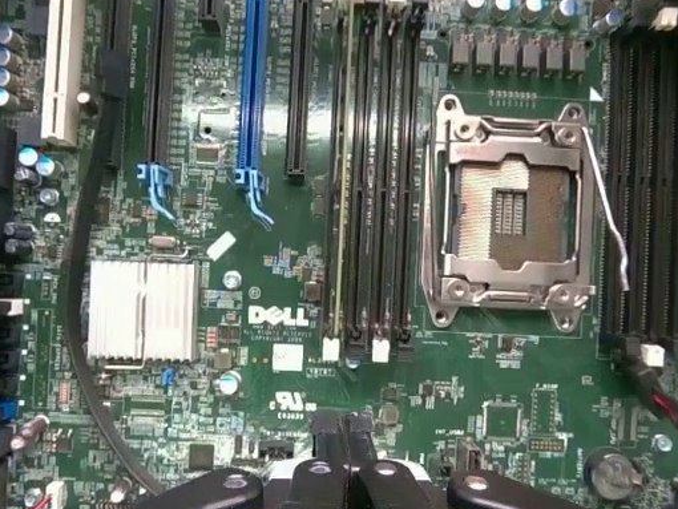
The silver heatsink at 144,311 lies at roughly 21.9 centimeters from the camera.
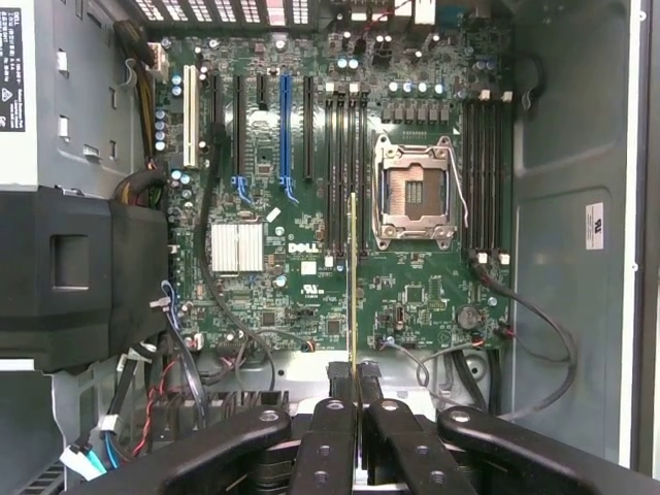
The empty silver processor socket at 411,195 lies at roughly 36.7 centimeters from the camera.
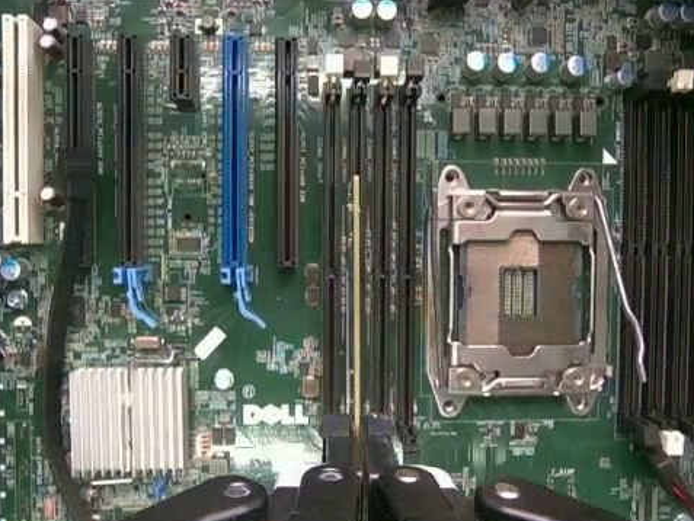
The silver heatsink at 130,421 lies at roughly 22.3 centimeters from the camera.
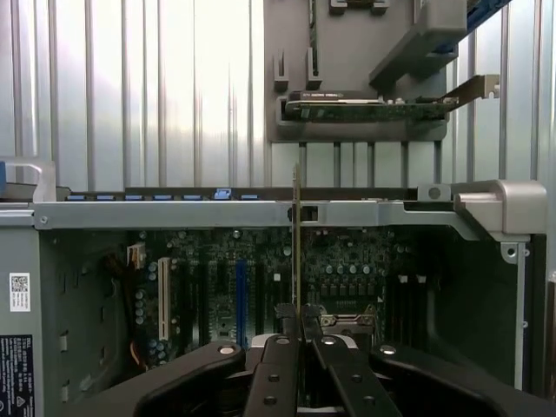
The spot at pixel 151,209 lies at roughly 22.0 centimeters from the camera.
